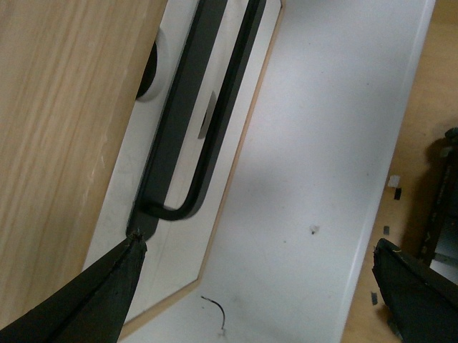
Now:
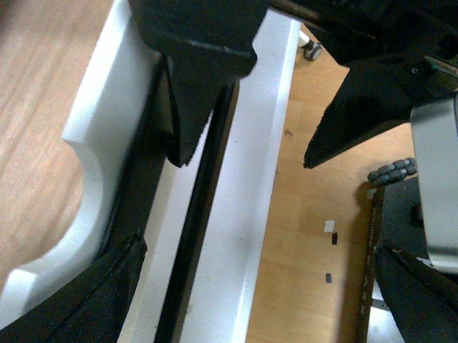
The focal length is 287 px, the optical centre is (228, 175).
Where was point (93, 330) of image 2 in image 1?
on the gripper
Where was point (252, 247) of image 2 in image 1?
[378, 183]
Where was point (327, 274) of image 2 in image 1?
[385, 227]
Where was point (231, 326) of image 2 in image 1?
[353, 248]
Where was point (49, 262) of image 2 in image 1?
moved
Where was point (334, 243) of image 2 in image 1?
[397, 198]
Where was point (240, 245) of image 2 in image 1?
[366, 180]
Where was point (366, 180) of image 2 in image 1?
[442, 137]
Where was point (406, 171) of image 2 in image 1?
out of view
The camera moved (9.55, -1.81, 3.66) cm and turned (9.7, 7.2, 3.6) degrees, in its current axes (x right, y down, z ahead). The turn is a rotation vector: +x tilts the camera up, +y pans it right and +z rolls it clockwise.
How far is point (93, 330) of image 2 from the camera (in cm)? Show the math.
Same point in image 1: it moves with the camera, so can't triangulate
Estimated depth ≈ 7.3 cm
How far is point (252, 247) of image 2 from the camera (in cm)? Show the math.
Same point in image 1: (378, 183)
Lens distortion: small
Without the rotation = (378, 183) rotated by (-9.7, -7.2, -3.6) degrees = (338, 222)
Disparity in x = 338 − 252 = 86 px
Pixels from centre = 338 − 228 = 110 px
Depth = (focal length × move right − pixels from centre × move ahead) / disparity = (287 × 9.55 − 110 × 3.66) / 86 = (2740.85 − 402.6) / 86 = 2338.25 / 86 = 27.2 cm
